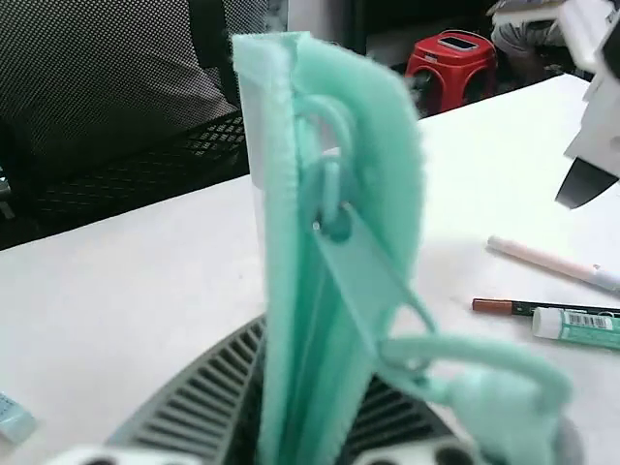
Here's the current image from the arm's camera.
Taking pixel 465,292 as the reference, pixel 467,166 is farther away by 13.3 centimeters.
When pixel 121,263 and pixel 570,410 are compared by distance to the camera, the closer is pixel 570,410.
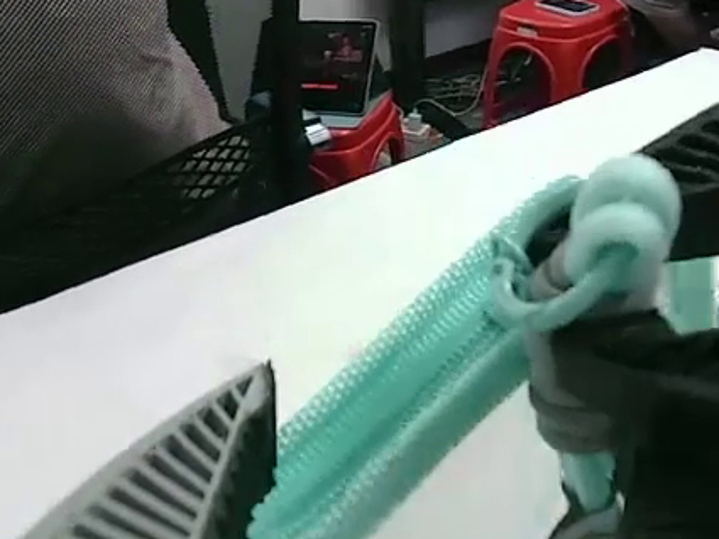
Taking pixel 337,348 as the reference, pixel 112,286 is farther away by 8.3 centimeters.
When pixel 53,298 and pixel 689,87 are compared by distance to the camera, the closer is pixel 53,298.
